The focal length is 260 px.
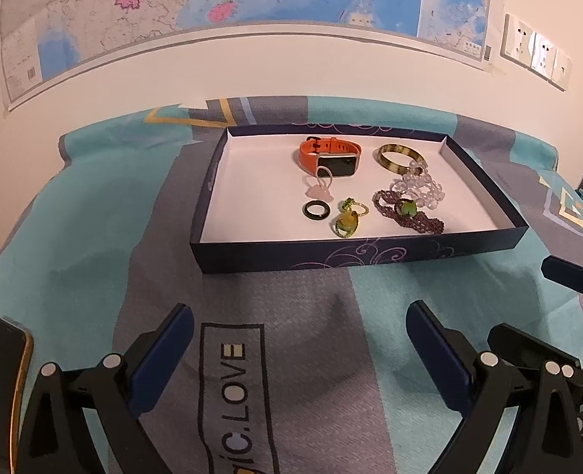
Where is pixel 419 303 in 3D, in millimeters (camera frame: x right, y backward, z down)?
(55, -101, 29)

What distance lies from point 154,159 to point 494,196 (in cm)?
41.2

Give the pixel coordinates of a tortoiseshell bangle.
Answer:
[399, 158]

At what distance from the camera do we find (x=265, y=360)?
14.2 cm

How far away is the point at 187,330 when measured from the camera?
0.102 meters

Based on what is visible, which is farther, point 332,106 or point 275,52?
point 332,106

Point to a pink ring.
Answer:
(320, 187)

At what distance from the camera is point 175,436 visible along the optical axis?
0.338 ft

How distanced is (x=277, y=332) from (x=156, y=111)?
35.1 cm

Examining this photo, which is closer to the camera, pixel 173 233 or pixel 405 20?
pixel 173 233

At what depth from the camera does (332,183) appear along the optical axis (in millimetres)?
256

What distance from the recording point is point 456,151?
28.7 centimetres

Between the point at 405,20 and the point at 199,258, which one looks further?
the point at 405,20

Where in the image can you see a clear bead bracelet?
[418, 190]

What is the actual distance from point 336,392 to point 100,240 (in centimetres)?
23.0

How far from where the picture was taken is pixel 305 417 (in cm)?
11.9

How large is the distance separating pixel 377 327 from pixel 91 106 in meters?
0.502

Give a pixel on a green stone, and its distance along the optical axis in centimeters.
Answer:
(407, 211), 22.1 centimeters

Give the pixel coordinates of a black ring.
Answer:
(316, 210)

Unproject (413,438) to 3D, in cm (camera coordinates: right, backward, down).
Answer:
(6.7, -10.4, 11.4)

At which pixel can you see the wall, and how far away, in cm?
(253, 65), 30.6 cm

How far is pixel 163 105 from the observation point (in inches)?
13.04

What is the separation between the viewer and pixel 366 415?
11.7cm
